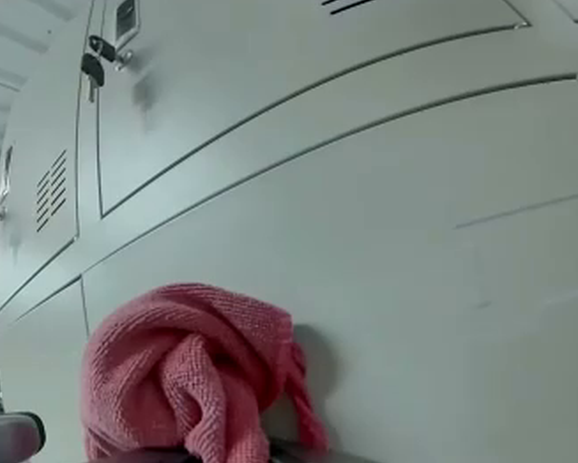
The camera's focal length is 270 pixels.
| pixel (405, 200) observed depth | 9.7 cm |
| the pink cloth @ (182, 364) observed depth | 7.8 cm |
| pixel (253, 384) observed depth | 8.9 cm |
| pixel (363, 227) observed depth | 10.0 cm |
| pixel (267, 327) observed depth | 9.8 cm |
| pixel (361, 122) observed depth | 11.0 cm |
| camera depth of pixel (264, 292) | 10.5 cm |
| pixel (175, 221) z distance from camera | 13.0 cm |
